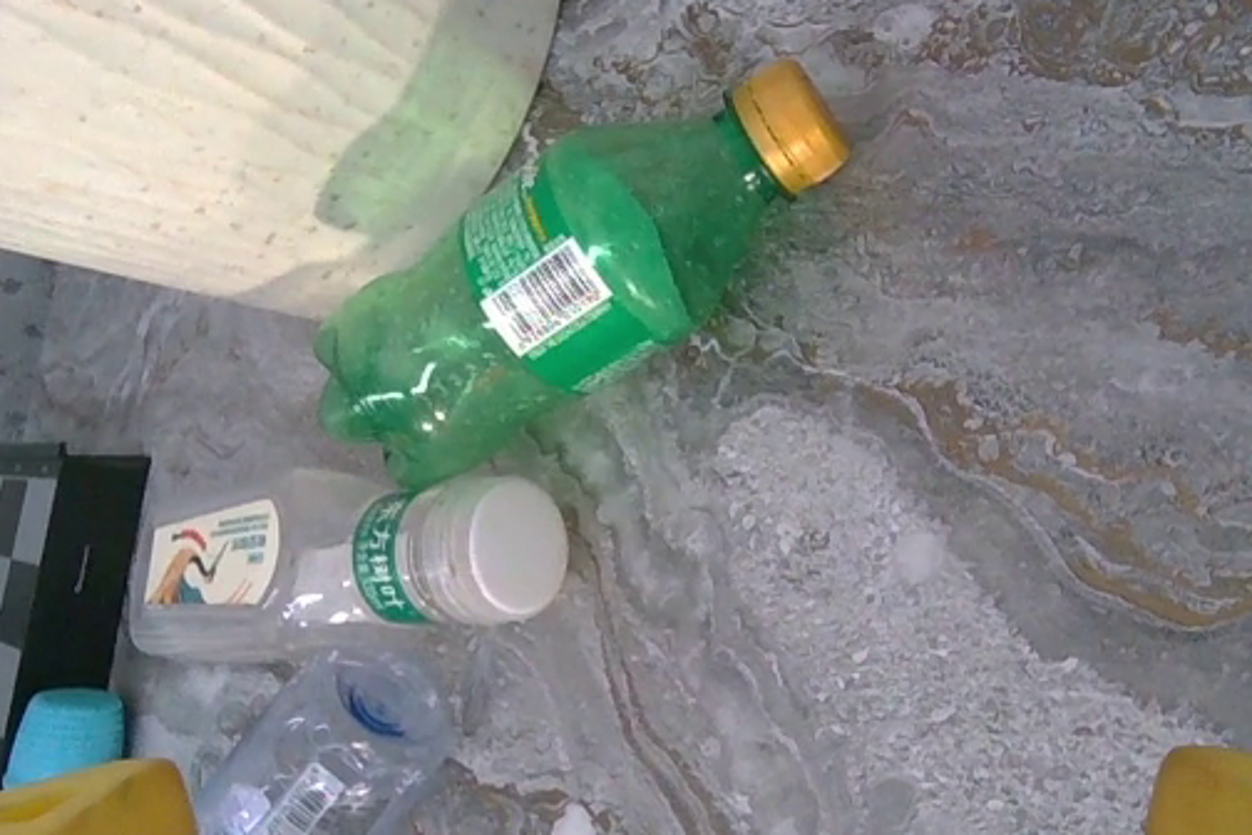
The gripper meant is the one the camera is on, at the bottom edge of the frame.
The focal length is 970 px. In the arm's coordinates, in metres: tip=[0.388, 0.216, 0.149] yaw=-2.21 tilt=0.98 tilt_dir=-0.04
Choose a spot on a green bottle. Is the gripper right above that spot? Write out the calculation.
Green bottle: at (587, 267)
Where the gripper would land: (1101, 771)
Error right in the image ~ -0.084 m
Error up in the image ~ 0.117 m
Image right, in the arm's axes = (cos(yaw), sin(yaw)) = (cos(-2.21), sin(-2.21)) = (-0.597, -0.803)
Image up, in the arm's axes = (-sin(yaw), cos(yaw)) = (0.803, -0.597)
Move = error right * image right + error up * image up = -0.084 * (-0.597, -0.803) + 0.117 * (0.803, -0.597) = (0.144, -0.002) m
New position = tip + move = (0.388, 0.216) + (0.144, -0.002) = (0.532, 0.214) m
Distance to move = sqrt(0.144**2 + (-0.002)**2) = 0.144 m
Lined up (within 0.02 m)? 0.144 >= 0.02, so no
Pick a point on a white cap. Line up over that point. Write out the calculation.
White cap: at (493, 535)
Where the gripper would land: (1101, 771)
Error right in the image ~ -0.133 m
Error up in the image ~ 0.061 m
Image right, in the arm's axes = (cos(yaw), sin(yaw)) = (cos(-2.21), sin(-2.21)) = (-0.597, -0.803)
Image up, in the arm's axes = (-sin(yaw), cos(yaw)) = (0.803, -0.597)
Move = error right * image right + error up * image up = -0.133 * (-0.597, -0.803) + 0.061 * (0.803, -0.597) = (0.128, 0.070) m
New position = tip + move = (0.388, 0.216) + (0.128, 0.070) = (0.516, 0.286) m
Distance to move = sqrt(0.128**2 + 0.070**2) = 0.146 m
Already lined up (within 0.02 m)? 0.146 >= 0.02, so no
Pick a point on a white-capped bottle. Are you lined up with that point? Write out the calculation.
White-capped bottle: at (249, 572)
Where the gripper would land: (1101, 771)
Error right in the image ~ -0.215 m
Error up in the image ~ 0.058 m
Image right, in the arm's axes = (cos(yaw), sin(yaw)) = (cos(-2.21), sin(-2.21)) = (-0.597, -0.803)
Image up, in the arm's axes = (-sin(yaw), cos(yaw)) = (0.803, -0.597)
Move = error right * image right + error up * image up = -0.215 * (-0.597, -0.803) + 0.058 * (0.803, -0.597) = (0.175, 0.138) m
New position = tip + move = (0.388, 0.216) + (0.175, 0.138) = (0.563, 0.354) m
Distance to move = sqrt(0.175**2 + 0.138**2) = 0.223 m
Lined up (within 0.02 m)? 0.223 >= 0.02, so no
